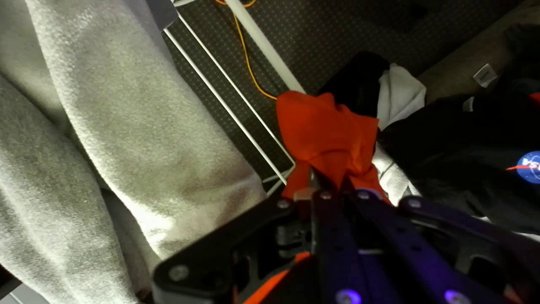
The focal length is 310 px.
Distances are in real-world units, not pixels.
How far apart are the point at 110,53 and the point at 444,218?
253 mm

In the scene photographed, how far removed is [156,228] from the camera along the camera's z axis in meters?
0.275

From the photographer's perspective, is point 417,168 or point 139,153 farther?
point 417,168

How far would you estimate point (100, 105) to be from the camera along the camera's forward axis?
24.3cm

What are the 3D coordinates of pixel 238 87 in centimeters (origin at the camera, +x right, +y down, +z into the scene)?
(-13.9, -26.8, 126.4)

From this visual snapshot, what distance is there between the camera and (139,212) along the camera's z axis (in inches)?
10.37

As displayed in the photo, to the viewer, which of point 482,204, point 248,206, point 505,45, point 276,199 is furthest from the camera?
point 505,45

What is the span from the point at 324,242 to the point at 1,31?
0.282 m

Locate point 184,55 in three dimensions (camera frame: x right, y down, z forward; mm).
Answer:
(-352, -392, 1244)

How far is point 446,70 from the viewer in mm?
825

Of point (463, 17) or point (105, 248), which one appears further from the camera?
point (463, 17)

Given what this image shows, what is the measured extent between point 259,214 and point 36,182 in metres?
0.218

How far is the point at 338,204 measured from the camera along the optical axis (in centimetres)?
12.3

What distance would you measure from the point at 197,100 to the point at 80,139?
3.79 inches

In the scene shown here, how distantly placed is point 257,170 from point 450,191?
866 mm

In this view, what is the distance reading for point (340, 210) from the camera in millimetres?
115

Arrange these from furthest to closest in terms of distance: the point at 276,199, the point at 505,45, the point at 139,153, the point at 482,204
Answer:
the point at 505,45 > the point at 482,204 > the point at 139,153 > the point at 276,199

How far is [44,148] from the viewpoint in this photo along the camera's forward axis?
0.798ft

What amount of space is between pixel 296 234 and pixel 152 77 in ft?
0.650

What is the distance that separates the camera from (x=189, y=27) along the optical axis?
1212 millimetres

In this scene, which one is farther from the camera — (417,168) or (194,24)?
(194,24)

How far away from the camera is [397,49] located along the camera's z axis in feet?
3.944

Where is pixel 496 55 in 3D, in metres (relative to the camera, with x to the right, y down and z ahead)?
(0.555, -0.240, 0.767)
